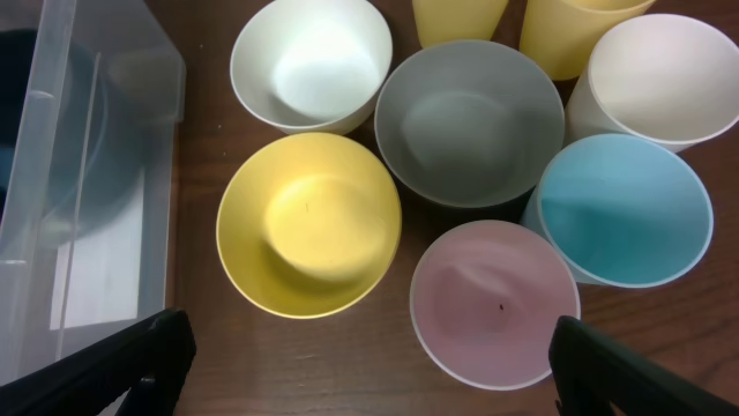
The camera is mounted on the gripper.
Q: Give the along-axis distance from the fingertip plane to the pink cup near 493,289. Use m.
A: 0.132 metres along the approach axis.
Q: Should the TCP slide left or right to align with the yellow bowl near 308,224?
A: The yellow bowl near 308,224? left.
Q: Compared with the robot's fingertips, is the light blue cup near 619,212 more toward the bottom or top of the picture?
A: The light blue cup near 619,212 is closer to the top edge than the robot's fingertips.
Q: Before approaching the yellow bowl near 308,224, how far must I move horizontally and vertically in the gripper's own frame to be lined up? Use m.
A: The alignment correction needed for the yellow bowl near 308,224 in the tool frame is 0.044 metres left and 0.057 metres down.
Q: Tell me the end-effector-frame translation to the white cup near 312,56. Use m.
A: In the end effector's own frame, reaching the white cup near 312,56 takes a move of 0.047 metres left, 0.055 metres up and 0.269 metres forward.
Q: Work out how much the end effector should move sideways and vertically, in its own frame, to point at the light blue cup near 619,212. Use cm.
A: The gripper should go 15.7 centimetres right and 2.8 centimetres down.
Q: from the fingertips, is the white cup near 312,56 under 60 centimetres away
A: Yep.
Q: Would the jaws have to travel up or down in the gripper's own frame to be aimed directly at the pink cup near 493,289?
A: For pointing at the pink cup near 493,289, the required vertical shift in the gripper's own frame is down.
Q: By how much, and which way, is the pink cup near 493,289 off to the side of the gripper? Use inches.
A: Close to 3.3 inches right.
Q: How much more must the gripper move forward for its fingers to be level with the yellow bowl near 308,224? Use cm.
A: Something like 17.5 centimetres.
